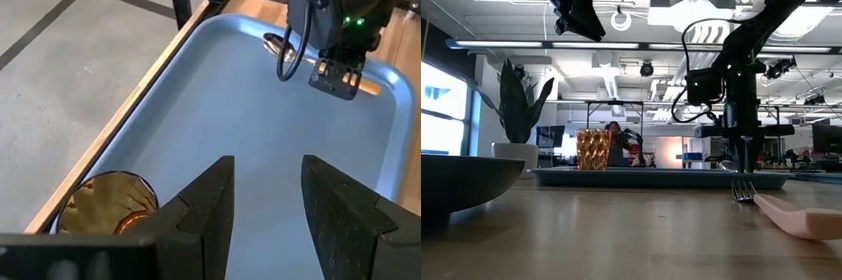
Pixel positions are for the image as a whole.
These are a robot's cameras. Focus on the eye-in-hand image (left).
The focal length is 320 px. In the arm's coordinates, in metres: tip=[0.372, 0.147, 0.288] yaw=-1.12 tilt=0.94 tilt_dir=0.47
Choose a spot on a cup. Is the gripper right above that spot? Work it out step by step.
Cup: pixel (103, 211)
Going straight down, the gripper lands at: (259, 278)
Error right in the image ≈ -0.141 m
Error up in the image ≈ 0.040 m
Image right, in the arm's axes = (cos(yaw), sin(yaw)) = (cos(-1.12), sin(-1.12)) = (0.436, -0.900)
Image up, in the arm's axes = (-sin(yaw), cos(yaw)) = (0.900, 0.436)
Move = error right × image right + error up × image up = -0.141 × (0.436, -0.900) + 0.040 × (0.900, 0.436) = (-0.025, 0.144) m
Goal = tip + move = (0.372, 0.147) + (-0.025, 0.144) = (0.347, 0.291) m
Length of the move = √((-0.025)² + 0.144²) = 0.146 m
Lined up (within 0.02 m)? 0.146 ≥ 0.02, so no
